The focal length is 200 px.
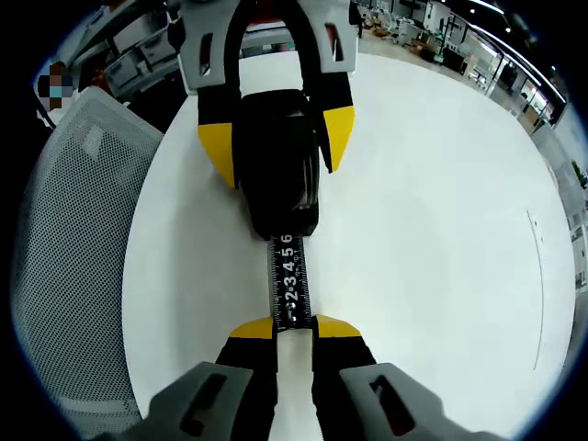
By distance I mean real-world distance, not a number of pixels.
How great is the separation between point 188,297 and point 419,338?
0.619 ft

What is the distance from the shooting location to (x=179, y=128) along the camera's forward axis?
216mm

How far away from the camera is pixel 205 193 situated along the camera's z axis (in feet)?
0.55

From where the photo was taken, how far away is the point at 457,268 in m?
0.13

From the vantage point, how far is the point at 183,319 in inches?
4.97

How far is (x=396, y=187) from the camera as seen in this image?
16.1 cm

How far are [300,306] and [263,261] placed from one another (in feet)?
0.15

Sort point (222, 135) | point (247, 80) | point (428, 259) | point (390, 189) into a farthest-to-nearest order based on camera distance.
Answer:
point (247, 80), point (390, 189), point (428, 259), point (222, 135)

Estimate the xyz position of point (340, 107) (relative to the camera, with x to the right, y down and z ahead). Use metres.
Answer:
(0.025, -0.070, 0.096)

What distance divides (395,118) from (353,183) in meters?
0.14

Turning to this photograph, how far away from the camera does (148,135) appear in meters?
0.20

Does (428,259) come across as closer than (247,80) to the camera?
Yes

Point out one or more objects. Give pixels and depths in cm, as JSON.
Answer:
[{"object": "blade", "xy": [288, 276], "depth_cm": 12.0}, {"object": "black tape measure", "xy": [276, 170], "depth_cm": 9.5}]

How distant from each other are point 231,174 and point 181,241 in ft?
0.28

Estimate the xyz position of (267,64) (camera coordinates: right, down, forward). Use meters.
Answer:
(-0.057, -0.319, 0.280)

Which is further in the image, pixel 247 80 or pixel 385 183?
pixel 247 80

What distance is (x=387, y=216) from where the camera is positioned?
0.496 ft

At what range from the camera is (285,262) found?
0.12 metres
